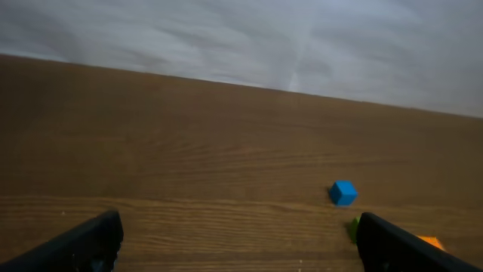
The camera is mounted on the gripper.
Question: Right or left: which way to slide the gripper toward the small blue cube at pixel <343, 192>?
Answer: Right.

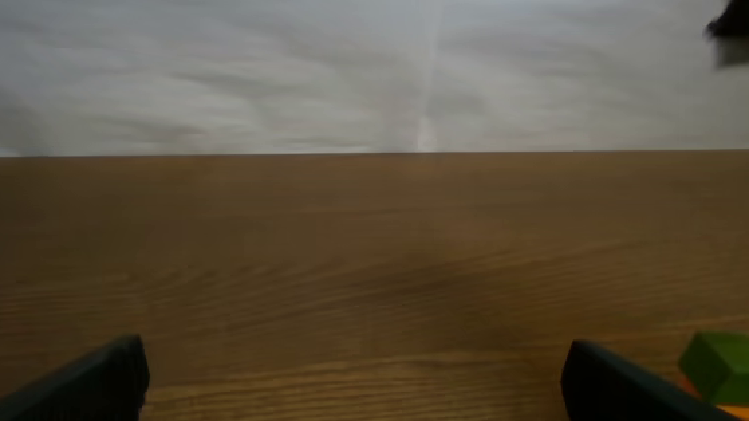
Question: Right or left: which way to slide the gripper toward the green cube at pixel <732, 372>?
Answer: Right.

